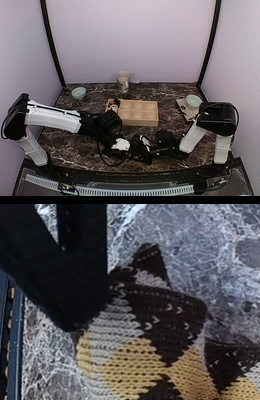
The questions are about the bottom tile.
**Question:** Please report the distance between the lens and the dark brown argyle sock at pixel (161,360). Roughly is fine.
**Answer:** Approximately 80 millimetres.

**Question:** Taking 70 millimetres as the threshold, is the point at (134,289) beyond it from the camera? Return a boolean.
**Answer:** True

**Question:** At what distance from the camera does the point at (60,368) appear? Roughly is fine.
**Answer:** Somewhere near 150 millimetres.

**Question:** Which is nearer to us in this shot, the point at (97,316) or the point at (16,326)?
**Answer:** That would be the point at (97,316).

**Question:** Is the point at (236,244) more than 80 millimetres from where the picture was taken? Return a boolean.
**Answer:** True

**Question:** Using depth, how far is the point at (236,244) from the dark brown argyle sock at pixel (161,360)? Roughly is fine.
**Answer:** It's about 74 millimetres.

